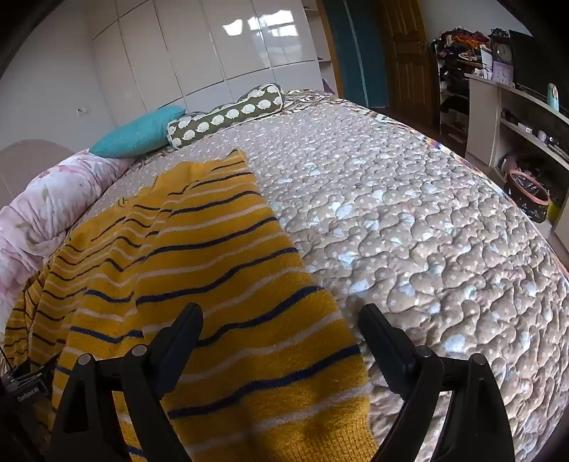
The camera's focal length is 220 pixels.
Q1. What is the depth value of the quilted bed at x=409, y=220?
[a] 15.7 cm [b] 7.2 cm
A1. [a] 15.7 cm

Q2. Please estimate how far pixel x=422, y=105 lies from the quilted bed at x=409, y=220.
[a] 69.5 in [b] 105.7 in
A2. [b] 105.7 in

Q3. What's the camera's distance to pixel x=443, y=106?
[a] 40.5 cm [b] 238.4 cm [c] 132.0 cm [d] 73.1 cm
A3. [c] 132.0 cm

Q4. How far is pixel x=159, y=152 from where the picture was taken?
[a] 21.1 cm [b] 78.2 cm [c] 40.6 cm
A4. [b] 78.2 cm

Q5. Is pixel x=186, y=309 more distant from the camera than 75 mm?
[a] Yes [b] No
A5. [a] Yes

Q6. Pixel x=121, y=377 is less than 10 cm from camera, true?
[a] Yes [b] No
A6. [a] Yes

